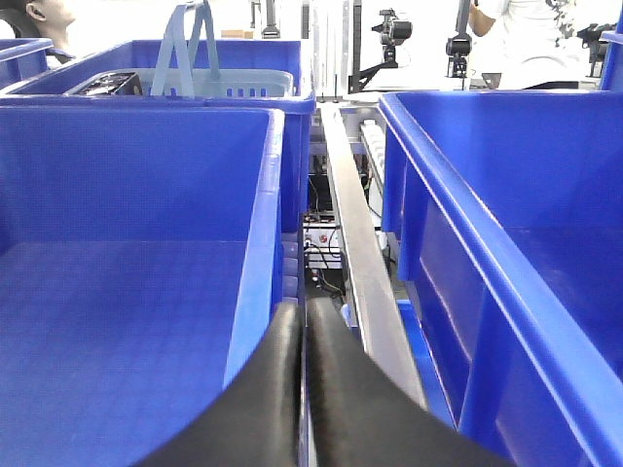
The point at (484,376) has a depth from the camera of 262mm.
Comparing the point at (386,53) and the point at (510,395), the smaller distance from the camera belongs to the point at (510,395).
The point at (226,294) sits 462mm from the camera.
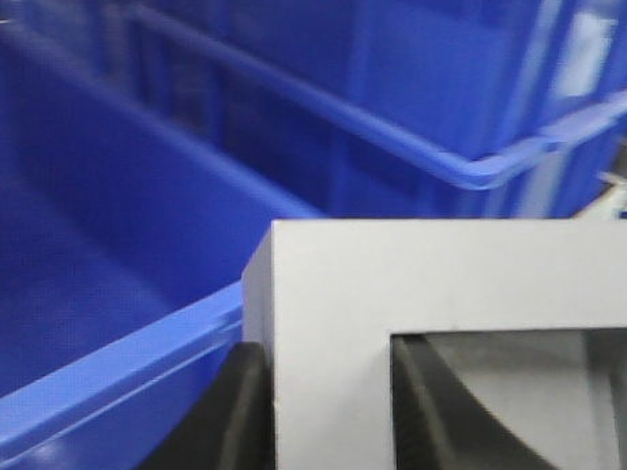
The point at (119,300) has a depth from the camera of 580mm.
Comparing the point at (455,0) and the point at (374,112), the smaller distance from the camera belongs to the point at (455,0).
The point at (29,271) sits 599mm from the camera.
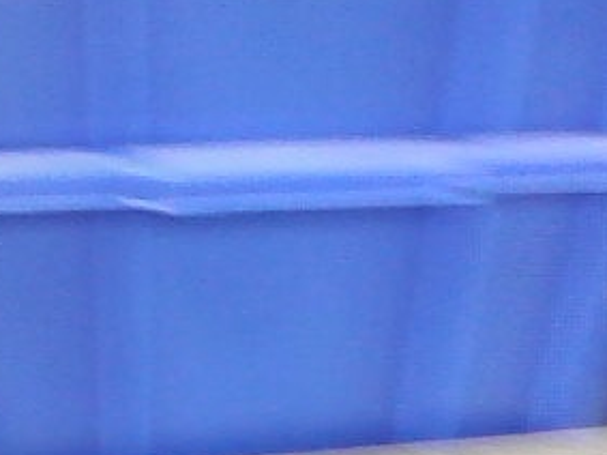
The point at (442,155) has a depth from the camera of 422mm.
The point at (327,344) sits 456mm from the camera.
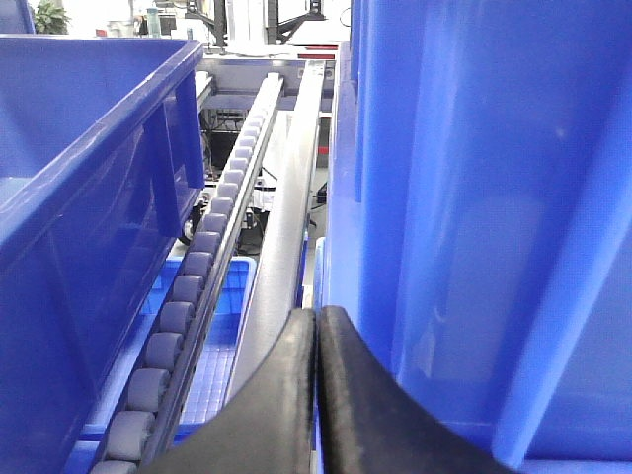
The point at (441,131) has a depth from the camera of 86mm.
The point at (295,366) sits 88mm from the camera.
